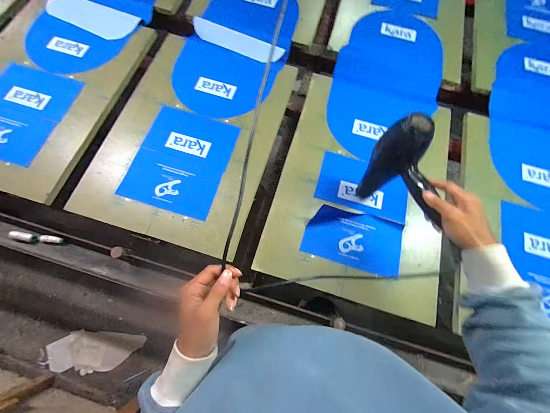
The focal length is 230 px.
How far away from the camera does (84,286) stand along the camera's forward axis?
1.290m

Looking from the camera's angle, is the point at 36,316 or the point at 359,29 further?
the point at 36,316

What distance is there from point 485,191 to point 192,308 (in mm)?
778

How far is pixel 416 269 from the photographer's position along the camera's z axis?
0.576 metres

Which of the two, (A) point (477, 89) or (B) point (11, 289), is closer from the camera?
(A) point (477, 89)

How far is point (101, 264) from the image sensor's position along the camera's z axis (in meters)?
0.570

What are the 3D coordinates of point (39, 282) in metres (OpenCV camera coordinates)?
(-1.300, 0.418, 1.284)

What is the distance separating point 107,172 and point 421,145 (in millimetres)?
743

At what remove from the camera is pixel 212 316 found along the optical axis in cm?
30.5

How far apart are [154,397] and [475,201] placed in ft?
1.753

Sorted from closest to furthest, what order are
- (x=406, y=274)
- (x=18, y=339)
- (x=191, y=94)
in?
(x=406, y=274)
(x=191, y=94)
(x=18, y=339)

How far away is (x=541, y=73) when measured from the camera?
75.5 centimetres

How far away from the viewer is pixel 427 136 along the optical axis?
413mm

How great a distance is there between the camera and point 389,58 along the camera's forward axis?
2.516 ft

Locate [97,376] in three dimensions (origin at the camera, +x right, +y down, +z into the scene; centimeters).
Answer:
(-89.4, 85.8, 117.3)

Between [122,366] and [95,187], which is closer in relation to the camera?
[95,187]

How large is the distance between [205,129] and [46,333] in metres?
1.406

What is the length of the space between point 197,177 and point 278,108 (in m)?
0.314

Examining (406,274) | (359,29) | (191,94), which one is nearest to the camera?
(406,274)

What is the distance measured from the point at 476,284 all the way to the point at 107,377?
162.0cm

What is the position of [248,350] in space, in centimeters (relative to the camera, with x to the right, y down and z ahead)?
(-4.0, 21.6, 34.9)

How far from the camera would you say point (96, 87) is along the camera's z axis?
2.237ft

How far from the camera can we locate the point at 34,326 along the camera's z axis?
120.4cm
